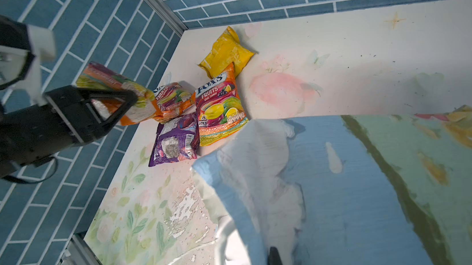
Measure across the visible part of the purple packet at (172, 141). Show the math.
Physical size ≈ 10.6 cm
Opposite edges: (169, 121), (176, 161)
Size in pixels = √((176 − 169)² + (161 − 121)²) = 41 px
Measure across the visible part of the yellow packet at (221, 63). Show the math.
Physical size ≈ 11.2 cm
Opposite edges: (209, 78), (239, 43)
Size in pixels = √((239 − 209)² + (78 − 43)²) = 46 px
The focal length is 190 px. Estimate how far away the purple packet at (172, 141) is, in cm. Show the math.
Distance = focal length × physical size ÷ size in pixels = 190 × 10.6 ÷ 41 = 49.1 cm
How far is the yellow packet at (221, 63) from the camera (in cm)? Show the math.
Distance = focal length × physical size ÷ size in pixels = 190 × 11.2 ÷ 46 = 46.3 cm
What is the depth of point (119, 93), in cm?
27.8
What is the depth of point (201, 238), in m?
0.393
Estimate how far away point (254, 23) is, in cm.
53.9
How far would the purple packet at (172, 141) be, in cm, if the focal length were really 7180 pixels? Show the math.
Distance = focal length × physical size ÷ size in pixels = 7180 × 10.6 ÷ 41 = 1856.3 cm
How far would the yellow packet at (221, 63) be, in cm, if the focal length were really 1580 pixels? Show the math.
Distance = focal length × physical size ÷ size in pixels = 1580 × 11.2 ÷ 46 = 384.7 cm
